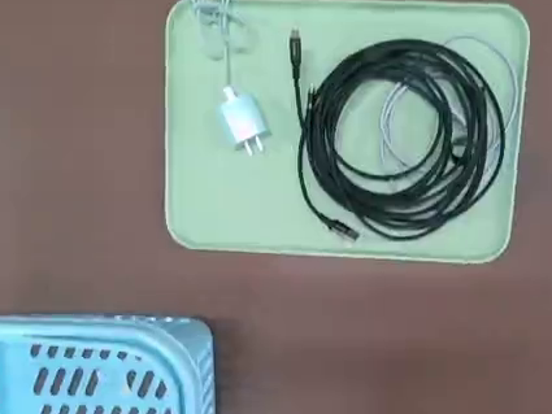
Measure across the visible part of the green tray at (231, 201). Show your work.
Actual size ≈ 37.7 cm
Edge pixels: (166, 120), (518, 135)
Apparent size = √((518 − 166)² + (135 − 120)²) = 352 px
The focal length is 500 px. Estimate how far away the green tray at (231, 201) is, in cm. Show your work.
Depth = focal length × actual size ÷ apparent size = 500 × 37.7 ÷ 352 = 53.6 cm
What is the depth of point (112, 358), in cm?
59.7
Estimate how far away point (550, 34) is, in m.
0.513
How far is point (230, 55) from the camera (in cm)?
53.4
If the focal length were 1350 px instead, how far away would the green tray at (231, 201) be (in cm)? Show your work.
Depth = focal length × actual size ÷ apparent size = 1350 × 37.7 ÷ 352 = 144.6 cm
